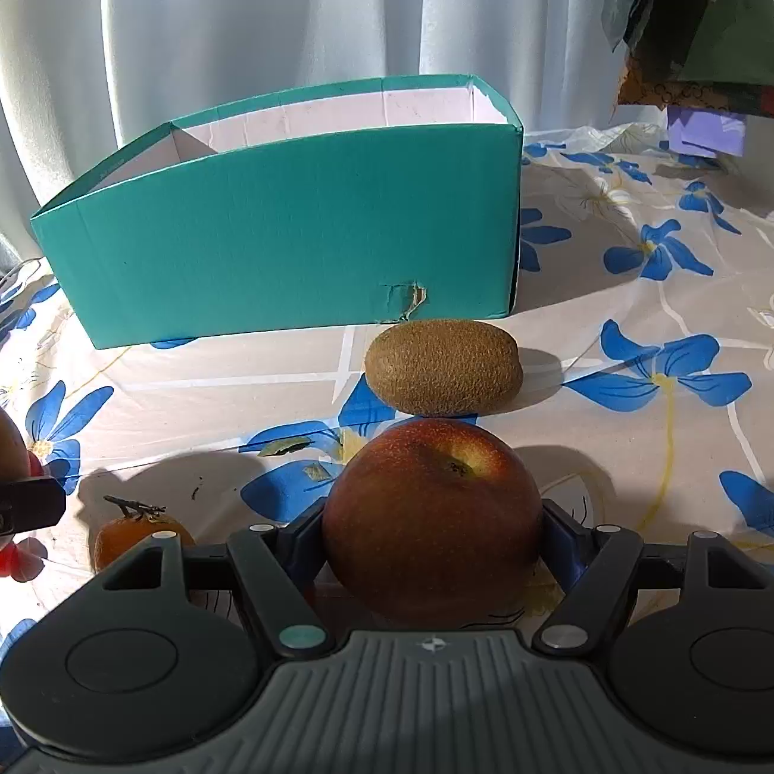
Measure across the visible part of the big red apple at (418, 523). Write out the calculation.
Real size ≈ 5.7 cm
Edge pixels: (322, 523), (540, 523)
Size in pixels = 540 − 322 = 218 px
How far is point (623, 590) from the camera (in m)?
0.07
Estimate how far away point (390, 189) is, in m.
0.18
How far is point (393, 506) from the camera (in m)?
0.10
